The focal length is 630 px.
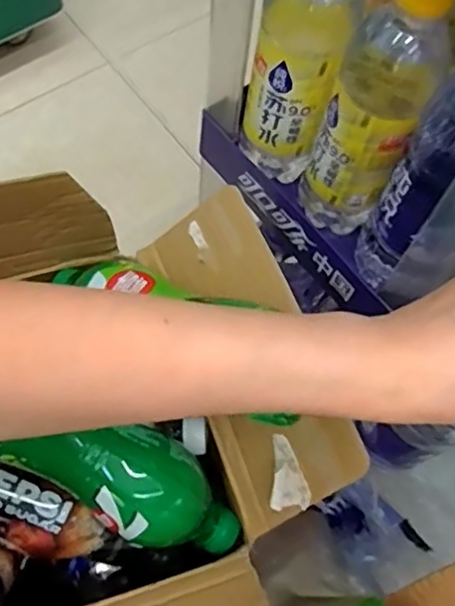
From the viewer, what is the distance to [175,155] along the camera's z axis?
99.9 cm

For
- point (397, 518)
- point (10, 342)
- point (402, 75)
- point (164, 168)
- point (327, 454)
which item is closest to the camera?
point (10, 342)

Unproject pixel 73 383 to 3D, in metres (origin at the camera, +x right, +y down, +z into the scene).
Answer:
(-0.056, 0.029, 0.232)

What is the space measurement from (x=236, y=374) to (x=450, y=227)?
19.1 centimetres

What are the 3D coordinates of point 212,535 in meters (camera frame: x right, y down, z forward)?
(-0.010, 0.156, 0.437)

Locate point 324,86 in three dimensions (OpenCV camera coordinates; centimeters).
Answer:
(6.2, -13.8, 39.9)

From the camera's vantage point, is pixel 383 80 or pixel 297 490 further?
pixel 297 490

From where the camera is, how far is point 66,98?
40.41 inches

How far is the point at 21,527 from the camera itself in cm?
40.6

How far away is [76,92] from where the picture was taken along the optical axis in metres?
1.032

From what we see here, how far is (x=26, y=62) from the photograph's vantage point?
3.389ft

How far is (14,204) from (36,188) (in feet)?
0.074

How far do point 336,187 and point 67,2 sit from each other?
33.98 inches

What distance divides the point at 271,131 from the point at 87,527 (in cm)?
29.2

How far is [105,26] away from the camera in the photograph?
3.503 ft

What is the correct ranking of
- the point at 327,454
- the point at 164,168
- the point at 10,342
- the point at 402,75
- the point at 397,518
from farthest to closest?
the point at 164,168, the point at 397,518, the point at 327,454, the point at 402,75, the point at 10,342

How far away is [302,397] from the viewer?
25.3 centimetres

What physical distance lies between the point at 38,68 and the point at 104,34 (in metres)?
0.130

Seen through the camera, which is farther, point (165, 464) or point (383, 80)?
point (165, 464)

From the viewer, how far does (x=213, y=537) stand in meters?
0.437

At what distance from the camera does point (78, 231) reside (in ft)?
1.539

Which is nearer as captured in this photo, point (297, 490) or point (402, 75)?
point (402, 75)

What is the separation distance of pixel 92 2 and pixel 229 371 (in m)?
1.033
